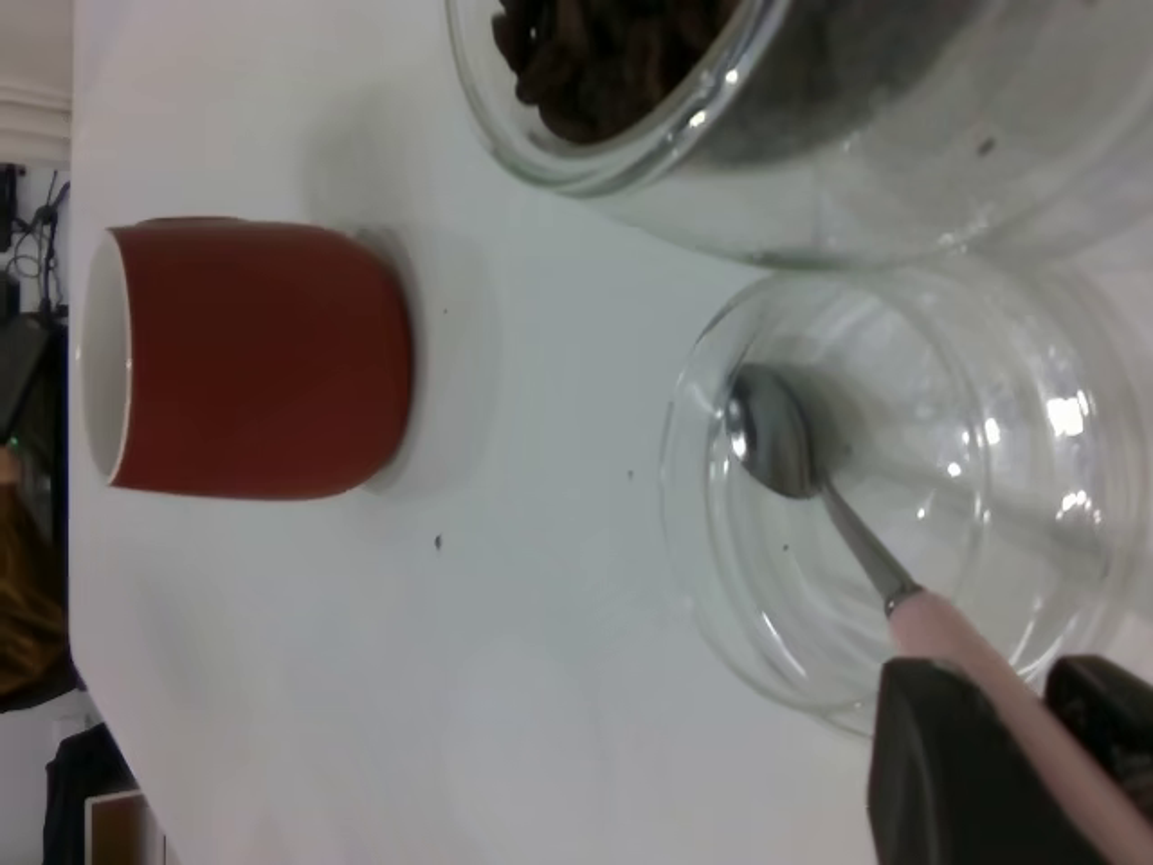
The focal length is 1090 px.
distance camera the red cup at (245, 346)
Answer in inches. 12.8in
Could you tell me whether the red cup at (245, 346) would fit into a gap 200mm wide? yes
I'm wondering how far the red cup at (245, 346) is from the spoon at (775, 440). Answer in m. 0.181m
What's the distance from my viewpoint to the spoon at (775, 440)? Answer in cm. 20.7cm
